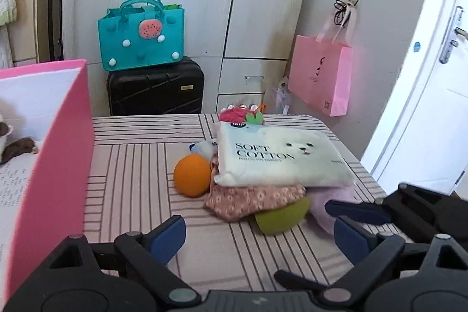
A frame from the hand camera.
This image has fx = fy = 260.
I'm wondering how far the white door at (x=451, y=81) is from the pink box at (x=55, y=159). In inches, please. The distance is about 43.2 inches.
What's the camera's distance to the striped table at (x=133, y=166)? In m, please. I'd estimate 0.282 metres.
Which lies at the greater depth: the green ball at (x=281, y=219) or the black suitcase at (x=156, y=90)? The black suitcase sits farther back.
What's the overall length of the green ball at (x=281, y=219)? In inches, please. Estimated 2.0 inches.
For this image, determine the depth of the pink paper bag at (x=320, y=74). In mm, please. Maybe 932 millimetres.
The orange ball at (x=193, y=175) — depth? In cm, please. The depth is 25.0 centimetres.
